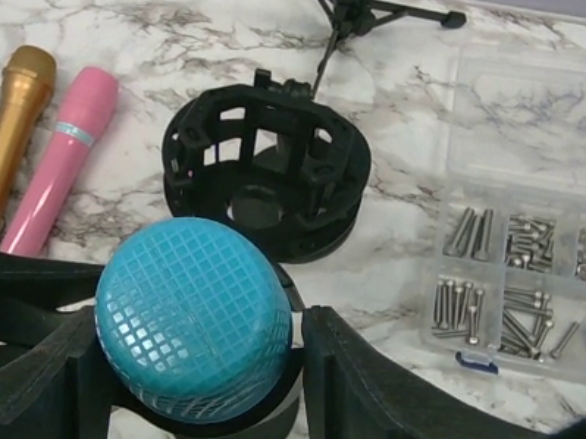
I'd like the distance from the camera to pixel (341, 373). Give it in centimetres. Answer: It's about 9.6 cm away.
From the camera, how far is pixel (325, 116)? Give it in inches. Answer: Maybe 11.5 in.
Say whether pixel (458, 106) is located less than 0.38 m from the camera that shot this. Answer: No.
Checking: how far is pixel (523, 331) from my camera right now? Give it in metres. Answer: 0.471 m or so.
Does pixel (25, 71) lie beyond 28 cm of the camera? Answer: Yes.
